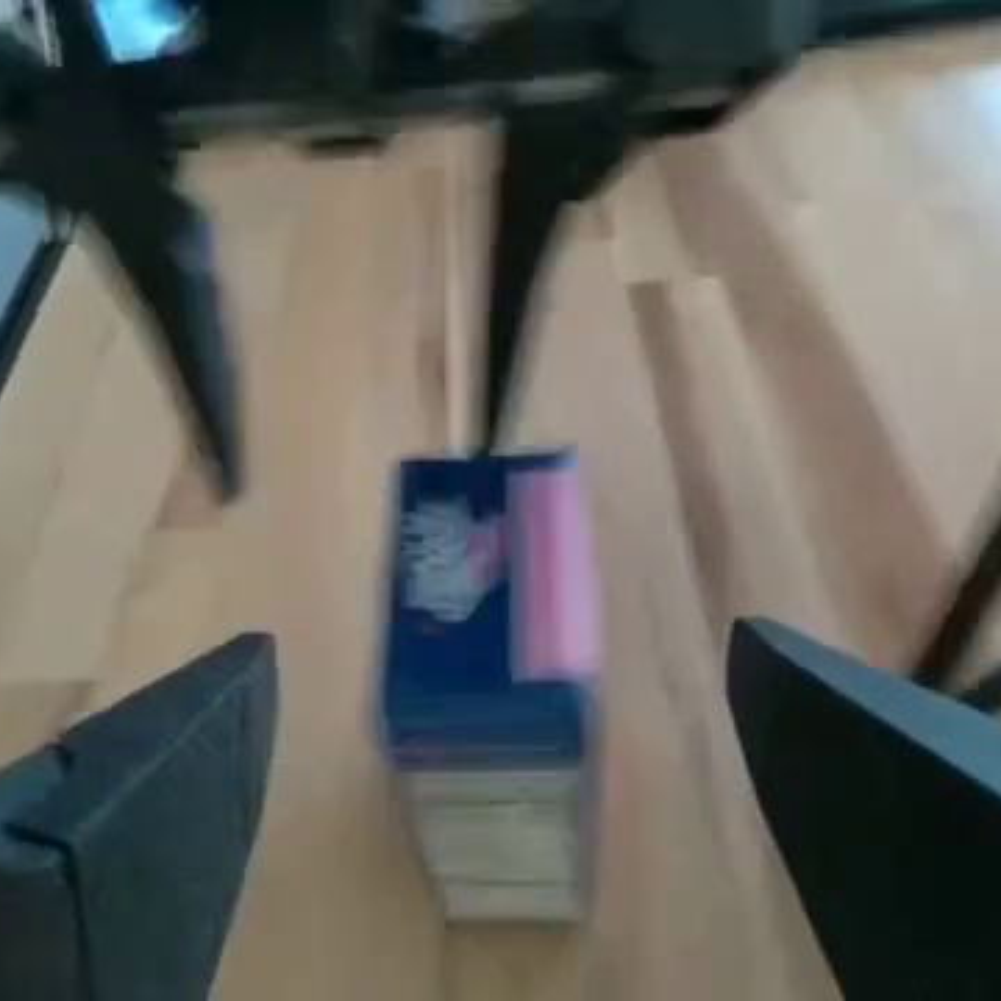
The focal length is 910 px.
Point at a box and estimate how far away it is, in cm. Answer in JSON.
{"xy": [482, 654], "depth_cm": 17.6}
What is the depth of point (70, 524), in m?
0.387
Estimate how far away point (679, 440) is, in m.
0.369
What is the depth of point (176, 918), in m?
0.077
